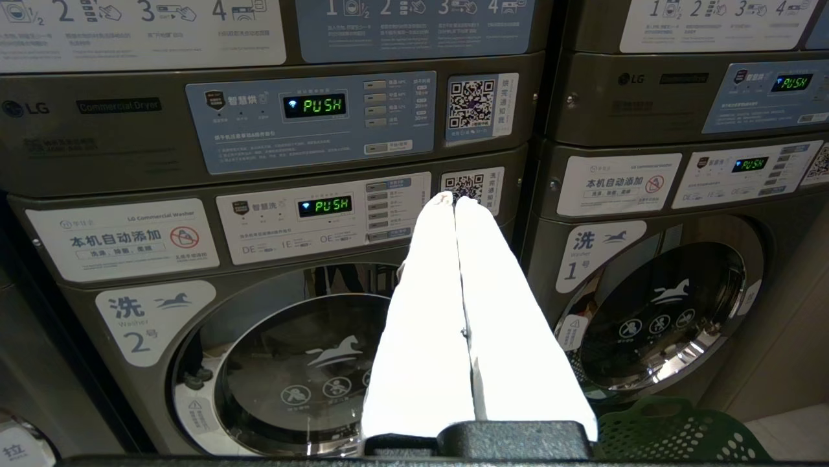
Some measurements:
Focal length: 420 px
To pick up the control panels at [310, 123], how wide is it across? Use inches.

4.0in

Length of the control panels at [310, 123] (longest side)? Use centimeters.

27.9cm

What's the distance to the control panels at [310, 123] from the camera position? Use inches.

19.6in

